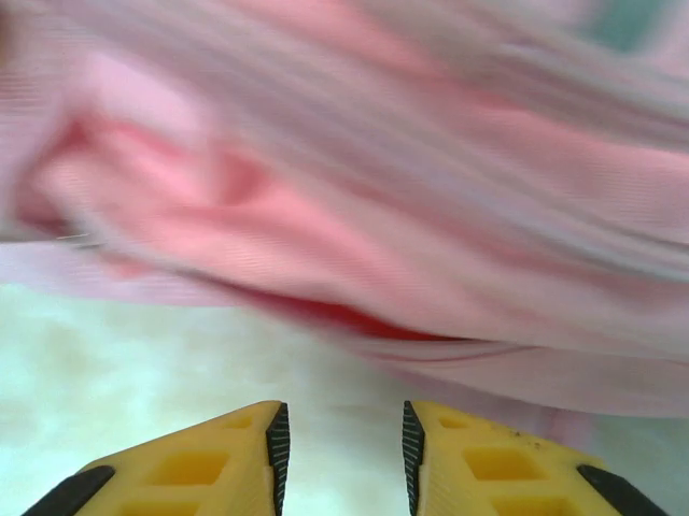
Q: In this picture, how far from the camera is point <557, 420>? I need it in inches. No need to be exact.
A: Maybe 6 in.
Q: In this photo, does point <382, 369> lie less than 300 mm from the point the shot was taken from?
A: yes
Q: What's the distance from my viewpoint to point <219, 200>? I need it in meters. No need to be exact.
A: The depth is 0.15 m.
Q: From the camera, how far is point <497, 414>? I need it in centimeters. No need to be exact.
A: I'd say 15 cm.
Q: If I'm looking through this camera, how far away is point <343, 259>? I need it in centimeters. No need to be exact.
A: Somewhere near 15 cm.
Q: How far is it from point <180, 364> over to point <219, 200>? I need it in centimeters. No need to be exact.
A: About 6 cm.
